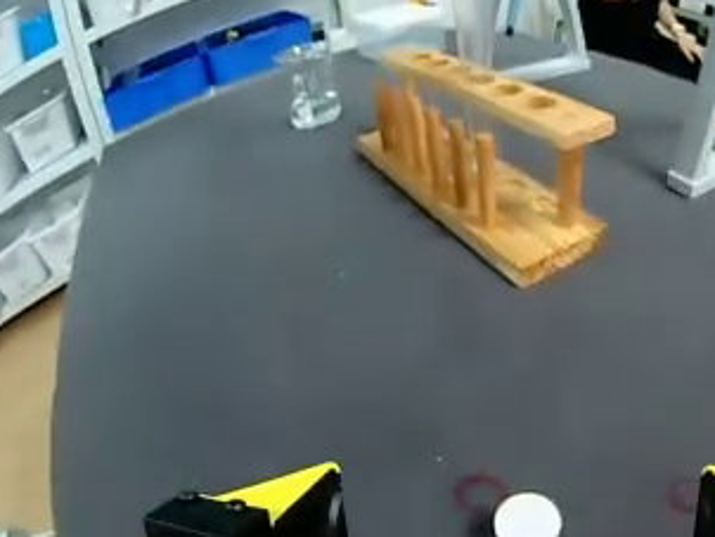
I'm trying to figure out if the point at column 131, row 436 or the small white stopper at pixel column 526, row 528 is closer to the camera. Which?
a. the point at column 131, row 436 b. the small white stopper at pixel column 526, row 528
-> b
